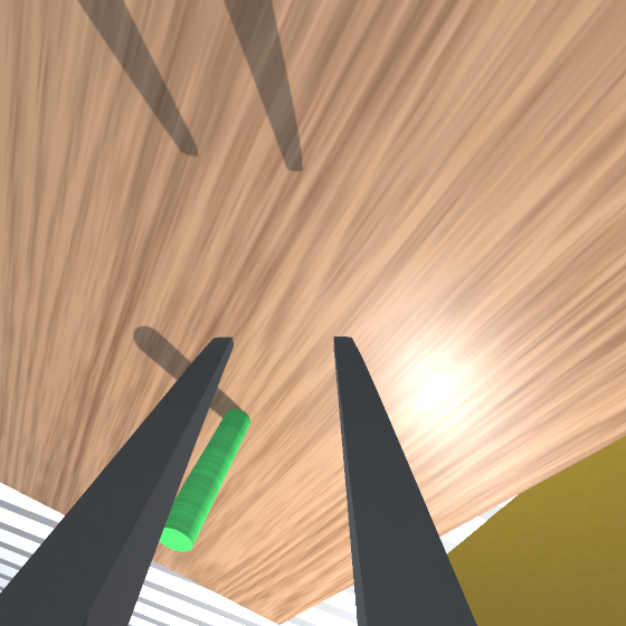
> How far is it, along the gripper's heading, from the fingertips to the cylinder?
0.9cm.
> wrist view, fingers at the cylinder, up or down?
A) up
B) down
B) down
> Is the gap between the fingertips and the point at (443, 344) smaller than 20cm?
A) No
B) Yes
B) Yes
